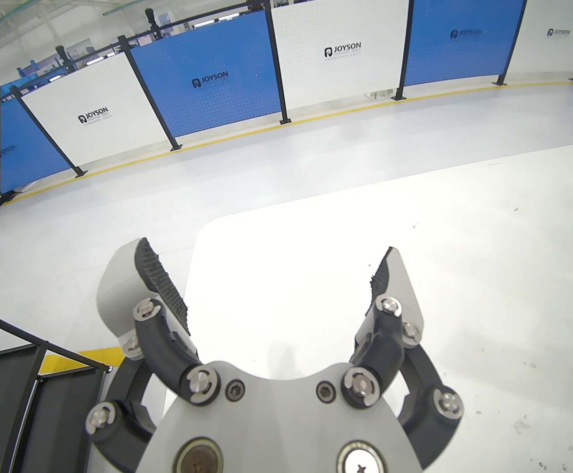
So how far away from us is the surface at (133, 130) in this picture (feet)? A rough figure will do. 8 ft
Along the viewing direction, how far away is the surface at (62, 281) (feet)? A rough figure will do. 5 ft
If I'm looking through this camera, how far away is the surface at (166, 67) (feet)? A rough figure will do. 7 ft
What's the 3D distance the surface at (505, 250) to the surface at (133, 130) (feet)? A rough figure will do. 11 ft
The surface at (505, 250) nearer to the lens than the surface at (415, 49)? Yes
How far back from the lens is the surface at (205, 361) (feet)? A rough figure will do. 1 ft
